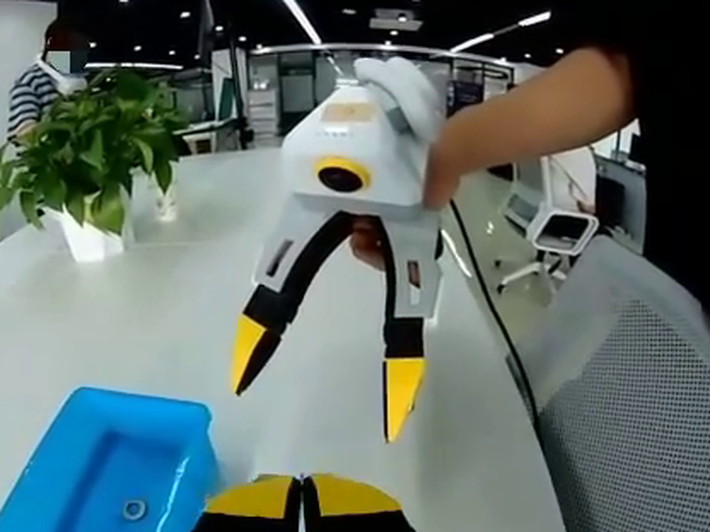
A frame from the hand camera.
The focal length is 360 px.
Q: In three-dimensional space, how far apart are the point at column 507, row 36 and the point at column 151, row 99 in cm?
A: 629 cm or so.
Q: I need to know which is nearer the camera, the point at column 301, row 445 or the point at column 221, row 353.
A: Closer: the point at column 301, row 445
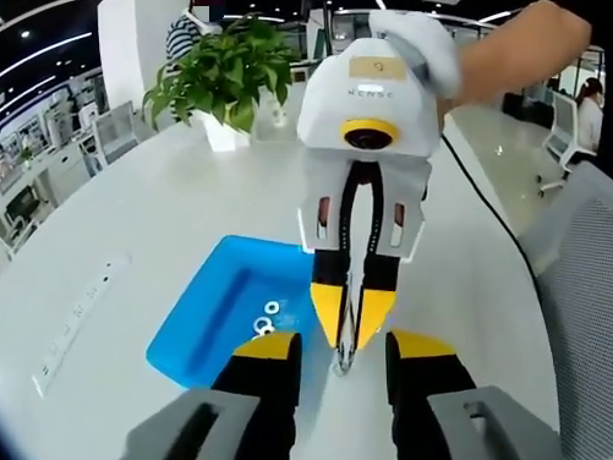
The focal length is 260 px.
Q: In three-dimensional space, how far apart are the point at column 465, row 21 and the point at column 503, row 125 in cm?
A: 290 cm or so.
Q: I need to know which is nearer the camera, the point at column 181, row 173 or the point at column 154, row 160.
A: Closer: the point at column 181, row 173
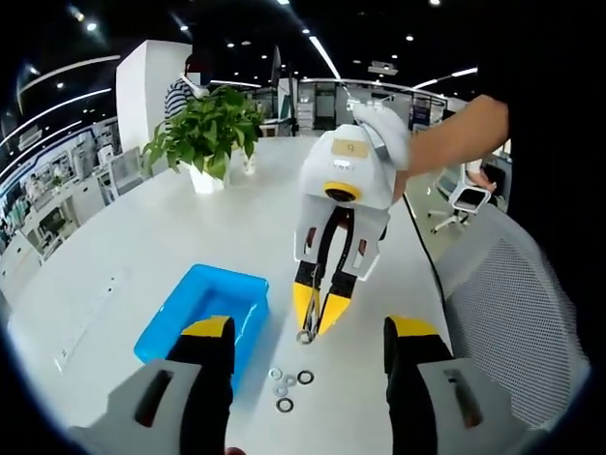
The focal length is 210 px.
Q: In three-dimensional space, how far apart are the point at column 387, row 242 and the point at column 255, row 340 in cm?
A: 31 cm or so.
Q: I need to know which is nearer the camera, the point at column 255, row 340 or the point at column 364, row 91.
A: Closer: the point at column 255, row 340
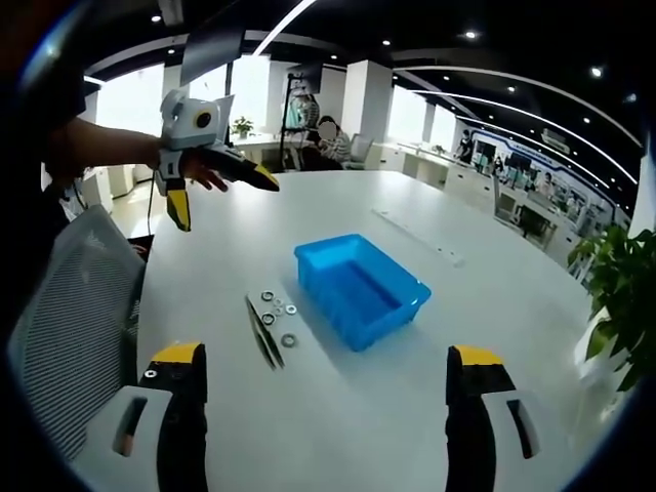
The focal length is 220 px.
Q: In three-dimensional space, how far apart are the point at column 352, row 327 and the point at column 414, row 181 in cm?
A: 104 cm or so.
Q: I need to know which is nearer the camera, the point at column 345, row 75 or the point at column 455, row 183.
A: Closer: the point at column 455, row 183
